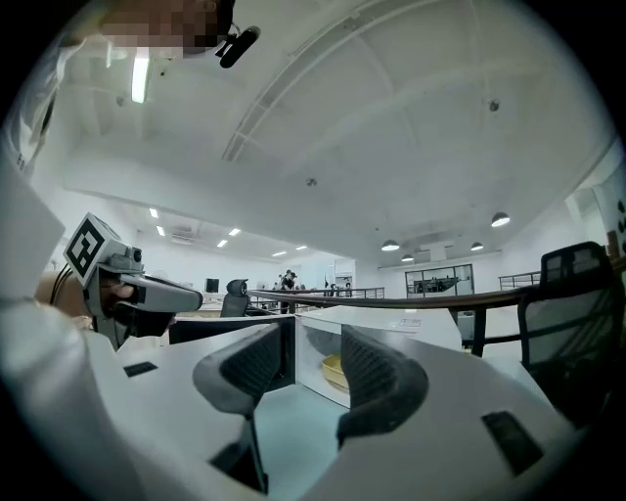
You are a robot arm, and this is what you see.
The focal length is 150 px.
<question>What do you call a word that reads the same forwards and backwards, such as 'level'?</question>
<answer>A word that reads the same in both directions is called a palindrome.</answer>
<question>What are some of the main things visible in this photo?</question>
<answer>Gripper jaws, a white box-like object, a yellow item, office chairs, railings and ceiling lights are in view.</answer>
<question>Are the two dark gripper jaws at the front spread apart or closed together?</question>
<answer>The gripper jaws are spread apart.</answer>
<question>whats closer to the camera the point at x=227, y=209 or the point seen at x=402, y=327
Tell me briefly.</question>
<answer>The point seen at x=402, y=327, it seems.</answer>
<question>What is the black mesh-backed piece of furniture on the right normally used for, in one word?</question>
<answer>Sitting</answer>
